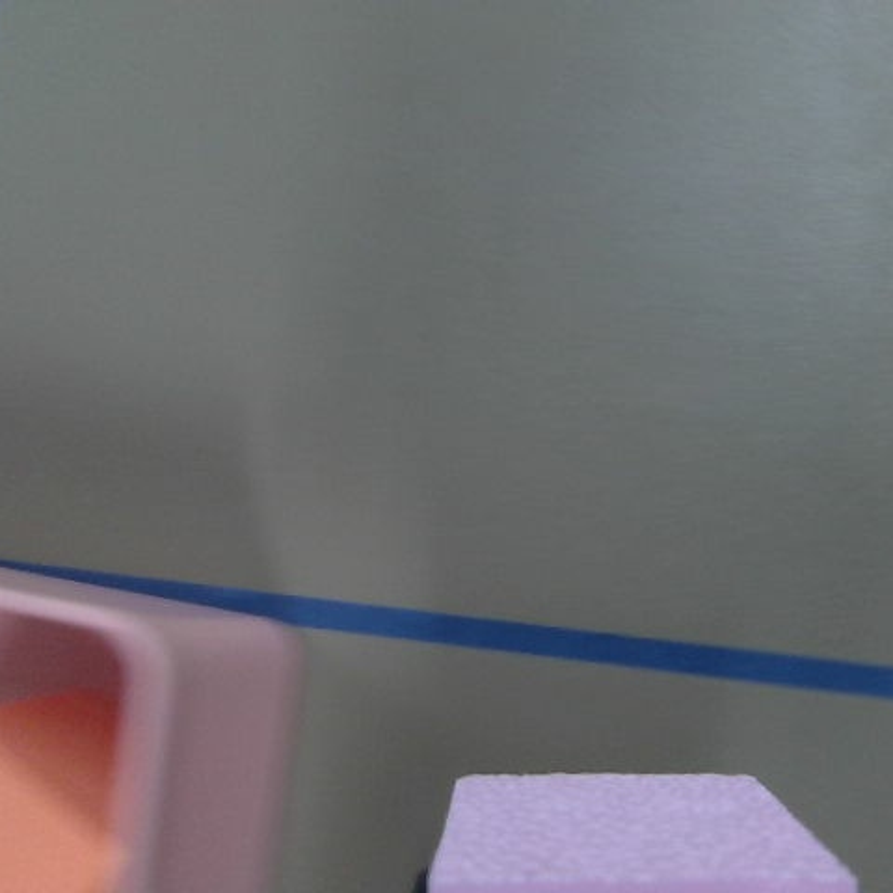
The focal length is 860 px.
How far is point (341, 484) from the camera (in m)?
0.306
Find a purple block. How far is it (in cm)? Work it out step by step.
Location: (523, 832)
Edges: (443, 833), (810, 833)
Size in pixels = 810 − 443 = 367 px
Physical size ≈ 4.8 cm
Distance from the camera = focal length × physical size ÷ size in pixels = 860 × 4.8 ÷ 367 = 11.2 cm
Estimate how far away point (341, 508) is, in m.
0.305
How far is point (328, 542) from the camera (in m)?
0.304
